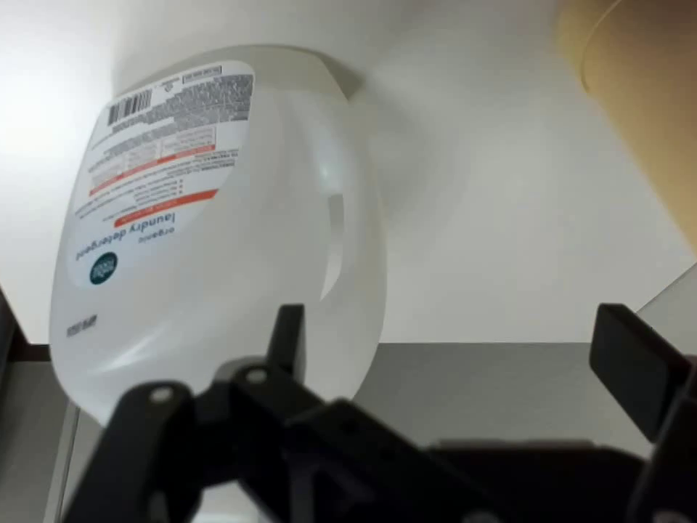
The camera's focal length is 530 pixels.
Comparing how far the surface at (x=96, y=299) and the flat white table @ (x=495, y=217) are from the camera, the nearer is the surface at (x=96, y=299).
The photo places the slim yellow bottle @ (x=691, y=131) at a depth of 263 millimeters.
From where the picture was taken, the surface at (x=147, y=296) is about 240 millimeters away.
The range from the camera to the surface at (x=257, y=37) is 337 millimeters.
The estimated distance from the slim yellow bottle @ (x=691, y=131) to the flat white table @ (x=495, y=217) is 259 millimeters.
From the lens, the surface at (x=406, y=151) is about 433 millimeters away.
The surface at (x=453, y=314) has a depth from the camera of 673 millimeters.
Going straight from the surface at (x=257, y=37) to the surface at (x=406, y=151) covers 151 millimeters.
